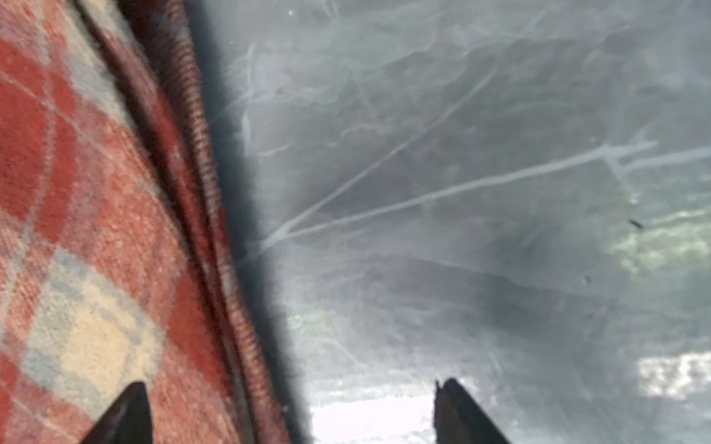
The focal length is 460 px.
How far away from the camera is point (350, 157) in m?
0.120

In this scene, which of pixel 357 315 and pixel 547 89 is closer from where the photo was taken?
pixel 547 89

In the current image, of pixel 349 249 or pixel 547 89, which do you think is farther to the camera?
pixel 349 249

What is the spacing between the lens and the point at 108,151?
0.111 metres

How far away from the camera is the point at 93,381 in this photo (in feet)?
0.438

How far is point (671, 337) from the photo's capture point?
0.111 m

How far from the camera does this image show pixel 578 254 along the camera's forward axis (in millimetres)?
112

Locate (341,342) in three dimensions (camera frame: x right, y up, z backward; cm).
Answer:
(-0.5, -2.9, -13.3)

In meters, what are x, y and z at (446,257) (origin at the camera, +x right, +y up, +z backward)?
(0.021, -0.007, -0.120)

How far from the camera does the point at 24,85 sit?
0.110m

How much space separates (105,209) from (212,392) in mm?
52

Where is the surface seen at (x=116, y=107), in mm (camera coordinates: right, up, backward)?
(-60, 27, -106)

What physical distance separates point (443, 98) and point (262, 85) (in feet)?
0.157

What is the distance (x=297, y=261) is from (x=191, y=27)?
0.228 feet

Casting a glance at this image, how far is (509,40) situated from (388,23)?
2.7cm

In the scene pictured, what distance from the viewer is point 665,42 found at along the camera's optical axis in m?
0.097

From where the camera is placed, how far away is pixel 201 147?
121mm

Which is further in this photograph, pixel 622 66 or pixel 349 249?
pixel 349 249

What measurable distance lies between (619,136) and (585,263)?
0.087 feet

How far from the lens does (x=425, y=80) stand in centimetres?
11.0

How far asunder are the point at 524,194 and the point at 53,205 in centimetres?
12.2
